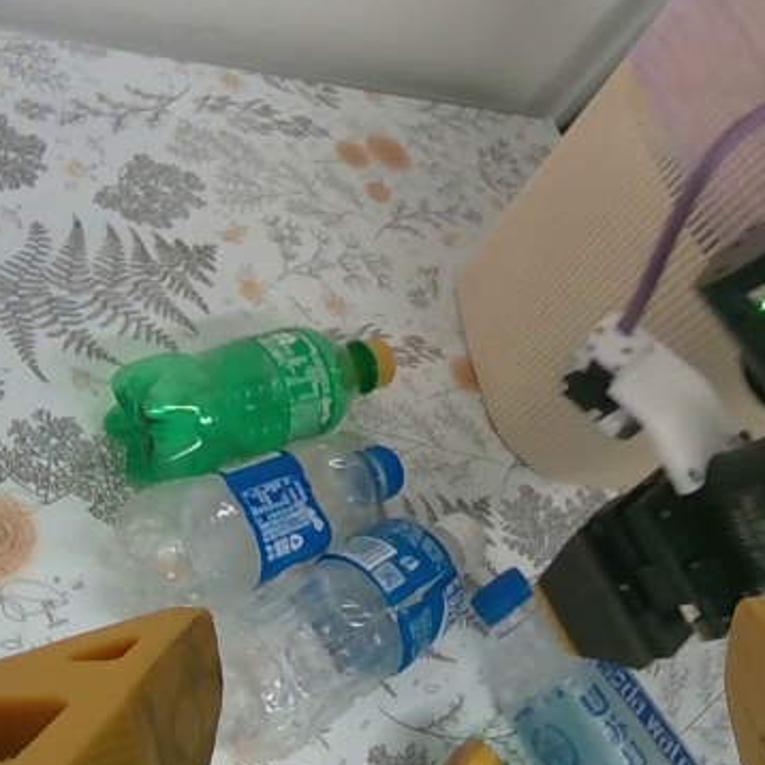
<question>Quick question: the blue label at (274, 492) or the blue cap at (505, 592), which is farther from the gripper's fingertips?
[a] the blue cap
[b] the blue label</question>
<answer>[a] the blue cap</answer>
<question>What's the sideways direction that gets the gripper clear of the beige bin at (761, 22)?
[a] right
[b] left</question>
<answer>[b] left</answer>
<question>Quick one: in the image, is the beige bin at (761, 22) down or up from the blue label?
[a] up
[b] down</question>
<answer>[a] up</answer>
